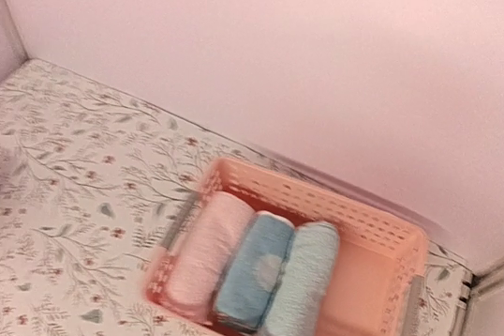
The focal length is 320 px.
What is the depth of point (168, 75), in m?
0.47
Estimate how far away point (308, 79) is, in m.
0.36
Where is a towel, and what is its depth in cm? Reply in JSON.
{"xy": [288, 329], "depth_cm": 32.2}
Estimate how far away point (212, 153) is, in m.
0.51
